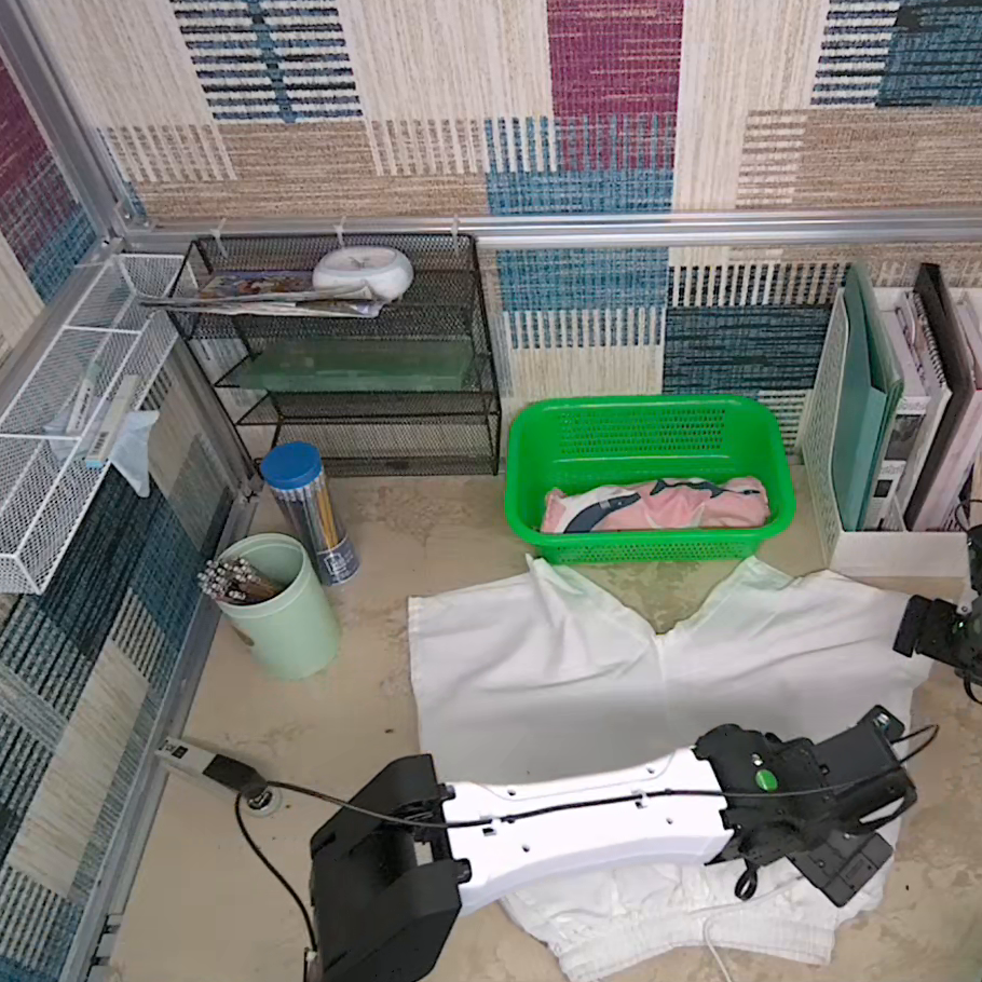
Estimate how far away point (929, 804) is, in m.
0.90
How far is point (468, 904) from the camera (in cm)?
42.9
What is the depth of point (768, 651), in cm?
101.4
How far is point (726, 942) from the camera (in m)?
0.81
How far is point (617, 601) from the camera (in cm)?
105.7
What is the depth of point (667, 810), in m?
0.51
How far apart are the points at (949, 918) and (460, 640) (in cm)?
62.7
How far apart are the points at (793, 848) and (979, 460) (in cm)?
64.2
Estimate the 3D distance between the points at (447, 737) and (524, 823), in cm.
48.9
